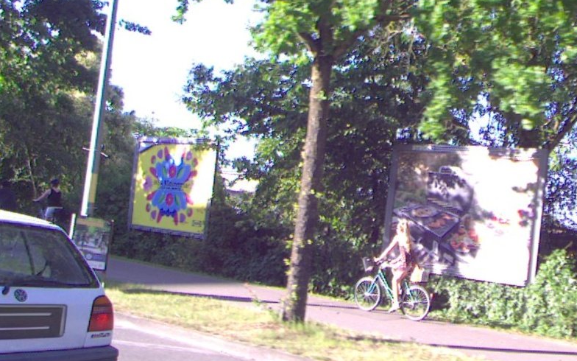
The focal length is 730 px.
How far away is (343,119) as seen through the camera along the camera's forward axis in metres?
17.3

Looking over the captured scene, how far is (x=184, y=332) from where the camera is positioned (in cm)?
950

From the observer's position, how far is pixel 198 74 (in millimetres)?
18766

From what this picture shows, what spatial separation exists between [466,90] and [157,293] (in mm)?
7785

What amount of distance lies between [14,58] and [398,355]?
13.5 metres

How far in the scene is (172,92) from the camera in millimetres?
19874

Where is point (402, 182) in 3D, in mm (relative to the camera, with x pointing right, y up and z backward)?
(2731, -44, -17120)

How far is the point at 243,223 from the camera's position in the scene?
65.9 ft

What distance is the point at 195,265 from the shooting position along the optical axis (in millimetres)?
19833

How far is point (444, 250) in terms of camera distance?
53.0ft

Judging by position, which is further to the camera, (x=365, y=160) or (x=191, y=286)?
(x=365, y=160)

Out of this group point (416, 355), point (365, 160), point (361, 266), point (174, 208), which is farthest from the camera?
point (174, 208)

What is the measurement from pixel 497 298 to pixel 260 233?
752cm

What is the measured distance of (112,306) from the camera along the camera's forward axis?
4449mm

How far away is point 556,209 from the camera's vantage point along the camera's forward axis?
21615mm

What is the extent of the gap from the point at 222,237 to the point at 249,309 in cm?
809

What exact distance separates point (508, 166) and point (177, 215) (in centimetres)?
1094

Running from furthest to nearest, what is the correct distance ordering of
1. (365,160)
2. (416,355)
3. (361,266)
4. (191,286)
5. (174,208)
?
1. (174,208)
2. (365,160)
3. (361,266)
4. (191,286)
5. (416,355)

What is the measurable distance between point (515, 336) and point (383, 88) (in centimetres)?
817

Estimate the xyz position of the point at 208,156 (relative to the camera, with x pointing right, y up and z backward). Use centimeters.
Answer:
(-227, 64, -2196)

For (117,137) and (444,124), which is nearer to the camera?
(444,124)

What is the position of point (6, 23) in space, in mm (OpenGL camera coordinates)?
(-6141, 3303, -17552)

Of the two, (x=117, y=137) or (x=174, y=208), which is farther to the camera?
(x=117, y=137)
